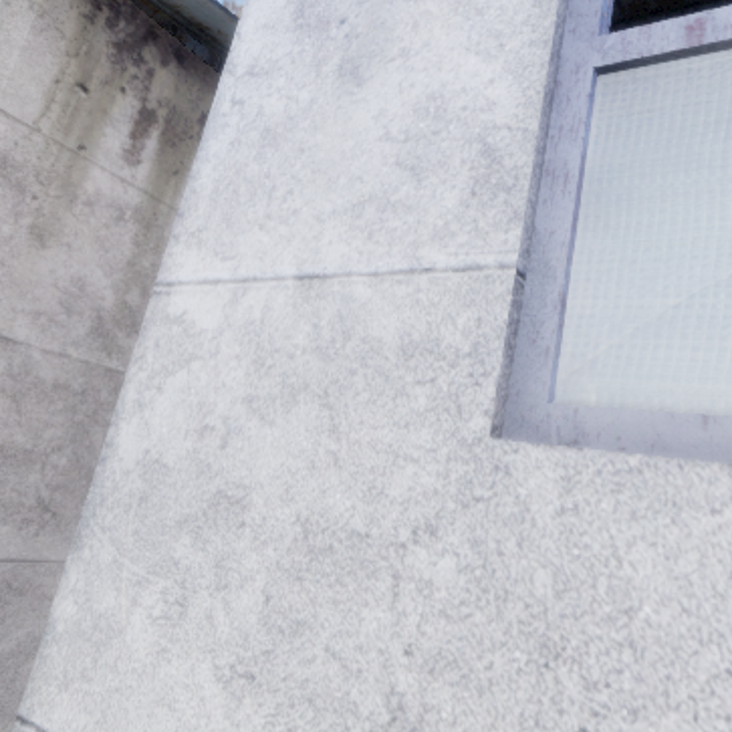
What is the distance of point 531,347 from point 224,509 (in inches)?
37.4

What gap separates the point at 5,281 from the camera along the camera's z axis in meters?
4.55

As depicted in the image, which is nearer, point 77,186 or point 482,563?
point 482,563

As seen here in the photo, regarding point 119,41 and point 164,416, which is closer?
point 164,416

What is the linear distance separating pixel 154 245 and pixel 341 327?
398 centimetres

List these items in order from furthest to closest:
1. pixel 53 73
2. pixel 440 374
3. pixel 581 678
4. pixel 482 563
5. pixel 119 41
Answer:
1. pixel 119 41
2. pixel 53 73
3. pixel 440 374
4. pixel 482 563
5. pixel 581 678

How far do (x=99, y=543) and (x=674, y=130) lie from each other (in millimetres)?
5558

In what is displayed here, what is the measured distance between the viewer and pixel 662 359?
7.27 m

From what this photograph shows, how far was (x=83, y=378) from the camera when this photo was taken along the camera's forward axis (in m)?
4.98

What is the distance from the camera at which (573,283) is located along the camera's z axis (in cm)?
152

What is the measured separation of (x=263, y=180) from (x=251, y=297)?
43 centimetres

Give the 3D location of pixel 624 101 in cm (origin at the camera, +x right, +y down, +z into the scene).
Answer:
(222, -226, 514)

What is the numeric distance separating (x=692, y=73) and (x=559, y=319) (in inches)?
171

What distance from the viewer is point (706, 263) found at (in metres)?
8.53

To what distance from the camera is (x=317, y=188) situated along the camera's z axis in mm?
2007

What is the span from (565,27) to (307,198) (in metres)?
0.90

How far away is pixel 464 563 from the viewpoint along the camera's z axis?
1.37 metres

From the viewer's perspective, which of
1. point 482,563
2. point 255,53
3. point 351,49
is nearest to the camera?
point 482,563

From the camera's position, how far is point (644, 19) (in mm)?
4133

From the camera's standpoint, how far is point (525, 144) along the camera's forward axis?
1.57 metres

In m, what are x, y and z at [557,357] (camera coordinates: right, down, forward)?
(0.45, -0.02, 1.45)

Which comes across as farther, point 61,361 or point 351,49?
point 61,361

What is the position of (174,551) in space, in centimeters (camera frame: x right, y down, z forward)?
(-51, 51, 192)
